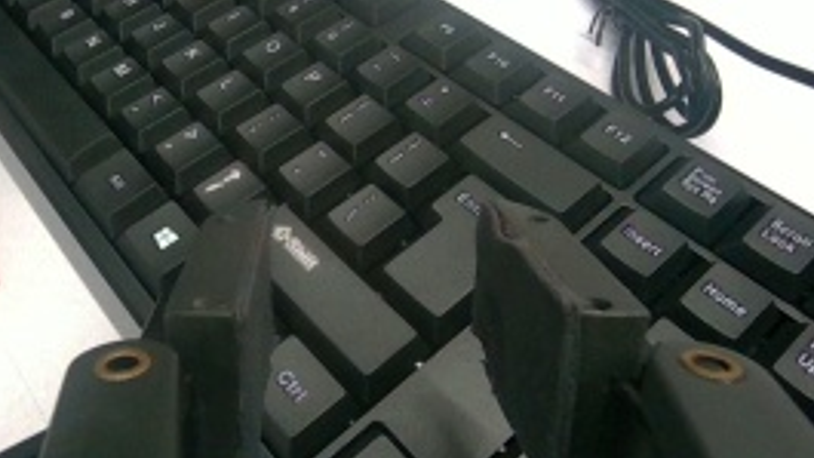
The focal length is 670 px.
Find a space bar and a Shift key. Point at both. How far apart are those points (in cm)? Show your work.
Space bar: pixel (75, 136), depth ≈ 18.0 cm
Shift key: pixel (336, 311), depth ≈ 13.9 cm
Offset across the image ≈ 8.0 cm
Depth offset = 18.0 − 13.9 = 4.1 cm
Straight-line distance = √(offset across the image² + depth offset²) = √(8.0² + 4.1²) = 9.0 cm
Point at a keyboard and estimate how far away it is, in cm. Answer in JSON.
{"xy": [210, 66], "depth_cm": 19.0}
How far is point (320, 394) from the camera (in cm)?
12.9
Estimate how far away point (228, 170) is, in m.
0.165
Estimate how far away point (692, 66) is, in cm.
17.3
